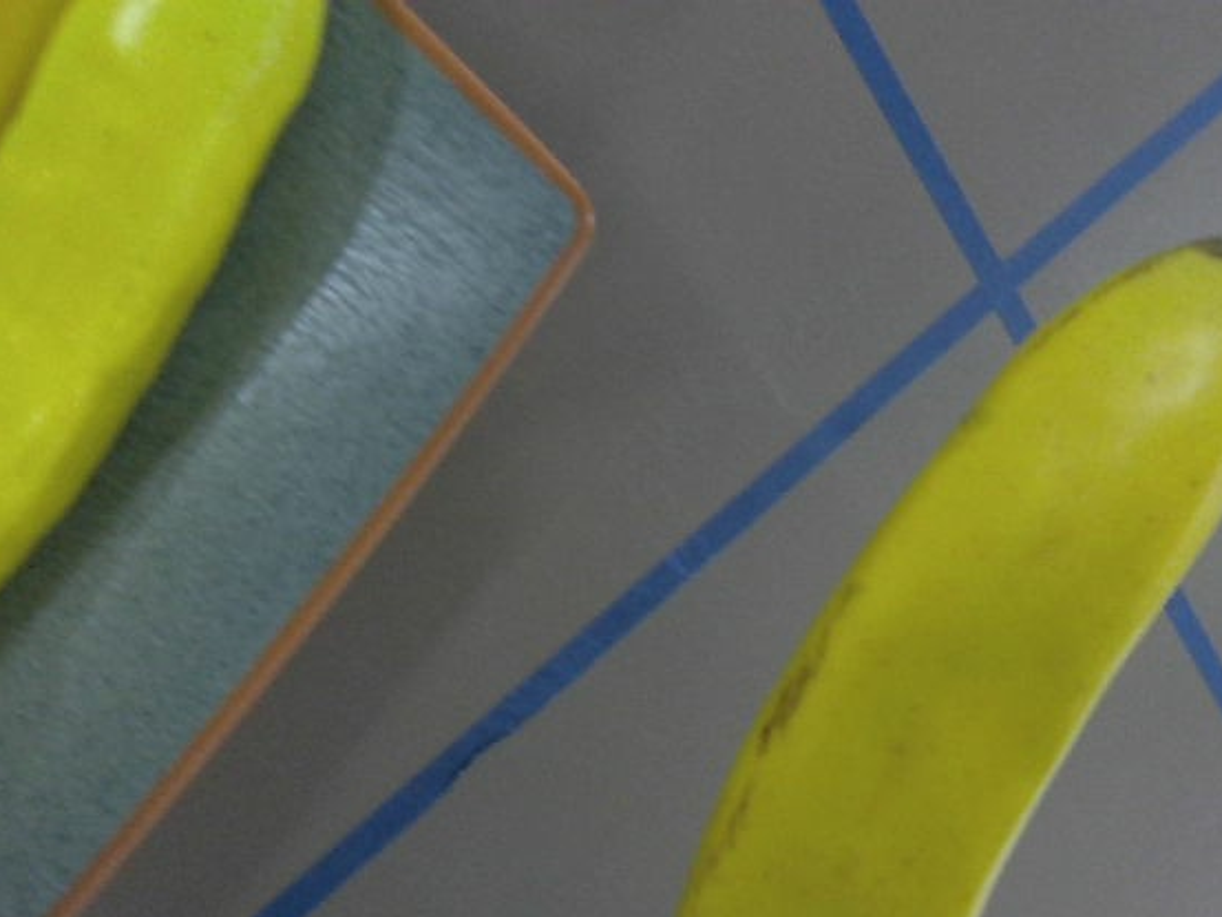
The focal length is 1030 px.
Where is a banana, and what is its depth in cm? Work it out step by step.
Position in the image: (924, 717)
Endpoints: (837, 591), (1082, 724)
Size in pixels = sqrt((1082 - 837)^2 + (724 - 591)^2) = 279 px
Physical size ≈ 3.0 cm
Depth = focal length * physical size / size in pixels = 1030 * 3.0 / 279 = 11.1 cm
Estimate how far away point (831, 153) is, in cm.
30.3
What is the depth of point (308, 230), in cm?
20.9
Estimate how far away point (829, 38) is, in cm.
29.7
